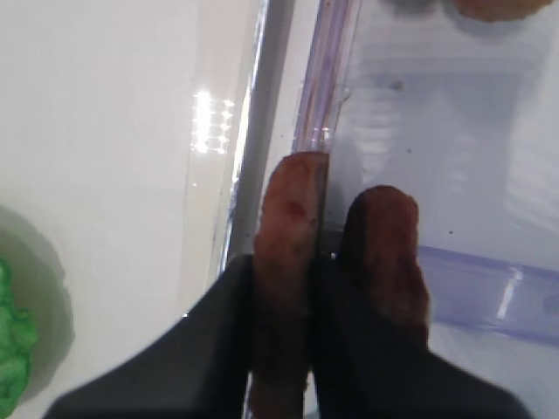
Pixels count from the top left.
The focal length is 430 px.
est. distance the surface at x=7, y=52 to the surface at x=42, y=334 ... 130 mm
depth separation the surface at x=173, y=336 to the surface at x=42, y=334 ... 130 mm
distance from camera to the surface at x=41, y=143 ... 188 mm
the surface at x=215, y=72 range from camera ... 177 mm
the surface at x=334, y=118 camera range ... 178 mm
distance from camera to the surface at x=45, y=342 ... 208 mm
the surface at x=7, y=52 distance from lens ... 181 mm
